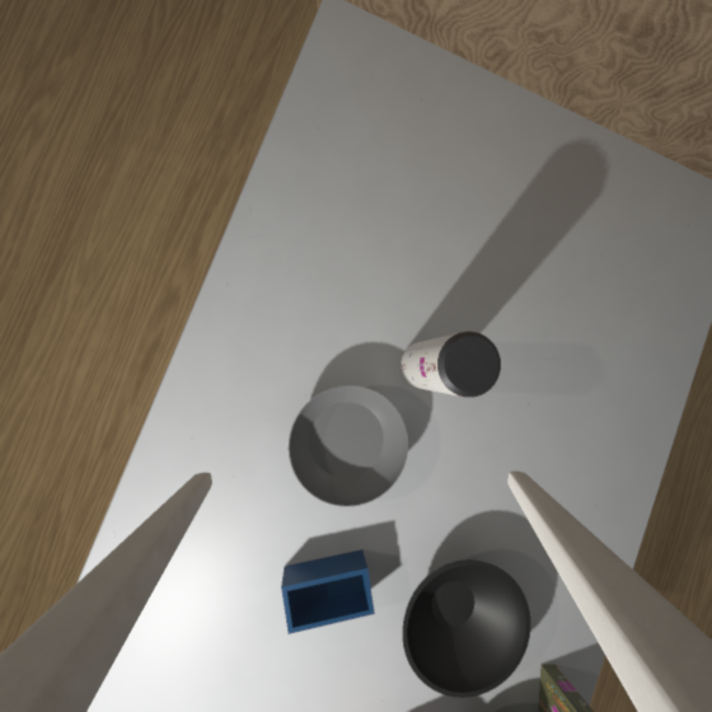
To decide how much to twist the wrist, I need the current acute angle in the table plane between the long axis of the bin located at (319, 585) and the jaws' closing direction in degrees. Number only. 8
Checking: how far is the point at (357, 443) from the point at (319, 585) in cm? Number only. 16
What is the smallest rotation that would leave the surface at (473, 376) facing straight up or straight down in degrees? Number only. 0
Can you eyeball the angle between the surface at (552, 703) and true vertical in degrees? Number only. 0
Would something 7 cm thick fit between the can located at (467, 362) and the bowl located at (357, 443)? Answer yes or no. No
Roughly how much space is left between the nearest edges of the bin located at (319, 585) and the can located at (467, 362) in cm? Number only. 19
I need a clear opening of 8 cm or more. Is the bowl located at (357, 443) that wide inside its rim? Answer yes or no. Yes
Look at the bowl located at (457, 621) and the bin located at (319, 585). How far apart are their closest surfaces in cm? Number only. 3
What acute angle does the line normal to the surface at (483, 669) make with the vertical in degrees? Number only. 52
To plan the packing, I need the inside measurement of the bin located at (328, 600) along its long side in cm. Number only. 8
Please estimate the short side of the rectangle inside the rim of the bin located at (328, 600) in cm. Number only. 4
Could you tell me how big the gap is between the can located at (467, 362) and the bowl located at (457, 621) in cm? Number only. 18
